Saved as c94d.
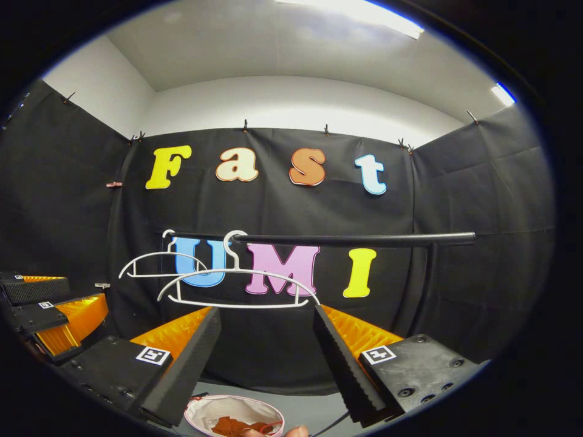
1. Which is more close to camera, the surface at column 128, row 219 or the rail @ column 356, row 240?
rail @ column 356, row 240
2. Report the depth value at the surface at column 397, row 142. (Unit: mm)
1347
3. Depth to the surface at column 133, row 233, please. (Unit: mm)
859
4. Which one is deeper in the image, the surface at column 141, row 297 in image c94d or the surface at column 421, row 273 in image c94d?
surface at column 421, row 273 in image c94d
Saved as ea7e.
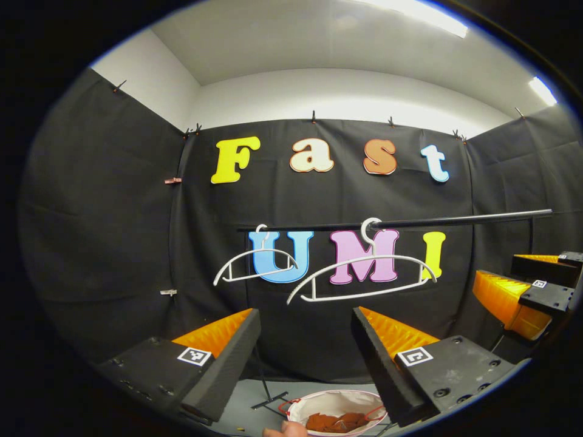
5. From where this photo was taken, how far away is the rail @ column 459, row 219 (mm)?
377
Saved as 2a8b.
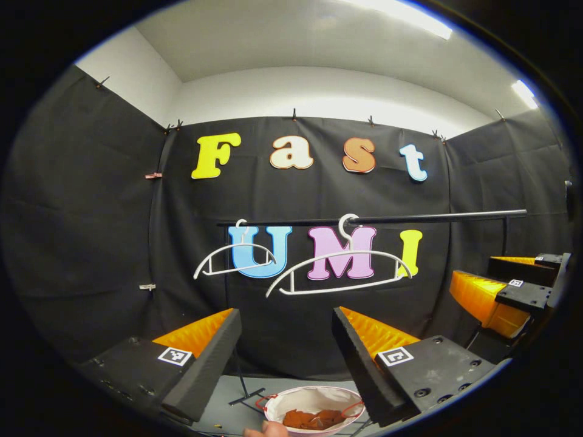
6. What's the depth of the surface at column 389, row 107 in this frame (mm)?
1207
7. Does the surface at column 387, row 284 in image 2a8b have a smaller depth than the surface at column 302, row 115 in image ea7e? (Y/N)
Y.
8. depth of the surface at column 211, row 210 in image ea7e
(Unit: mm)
1034
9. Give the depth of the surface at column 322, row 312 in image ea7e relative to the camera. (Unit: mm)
868
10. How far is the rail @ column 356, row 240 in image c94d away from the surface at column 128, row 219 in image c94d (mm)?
1209
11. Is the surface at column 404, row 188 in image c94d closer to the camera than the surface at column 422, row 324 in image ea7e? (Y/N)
N.
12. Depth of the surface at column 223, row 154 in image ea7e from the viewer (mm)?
1083
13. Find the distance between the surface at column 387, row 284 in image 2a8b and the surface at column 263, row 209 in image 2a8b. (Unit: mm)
826
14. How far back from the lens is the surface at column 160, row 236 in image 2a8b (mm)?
910
